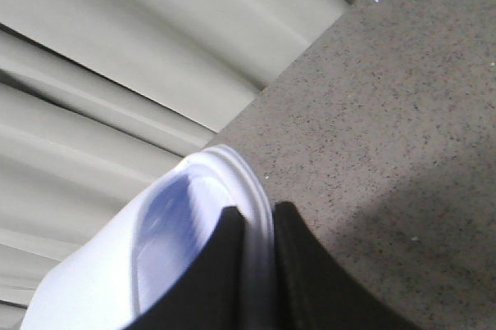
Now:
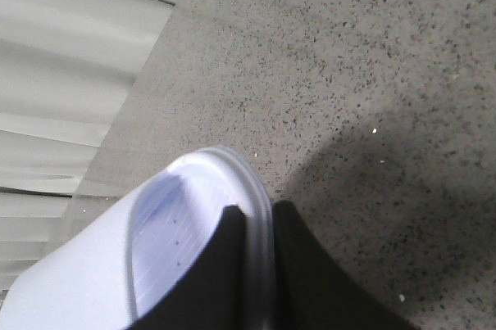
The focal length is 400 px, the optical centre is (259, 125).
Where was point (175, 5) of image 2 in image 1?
hidden
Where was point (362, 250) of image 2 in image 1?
out of view
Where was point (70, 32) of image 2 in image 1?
[87, 168]
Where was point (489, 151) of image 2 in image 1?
out of view
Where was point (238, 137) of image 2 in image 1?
hidden
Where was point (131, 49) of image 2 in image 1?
[137, 188]
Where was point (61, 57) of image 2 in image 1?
[69, 186]
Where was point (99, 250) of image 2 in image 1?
on the gripper
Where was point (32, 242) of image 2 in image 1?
out of view
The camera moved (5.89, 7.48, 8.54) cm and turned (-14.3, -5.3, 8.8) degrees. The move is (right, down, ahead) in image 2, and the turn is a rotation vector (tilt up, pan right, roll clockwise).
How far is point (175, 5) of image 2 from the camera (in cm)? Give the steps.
Match in image 1: hidden, so can't triangulate
Depth ~ 55.3 cm
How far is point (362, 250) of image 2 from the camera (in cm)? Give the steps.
Match in image 1: out of view, so can't triangulate
Depth ~ 21.1 cm
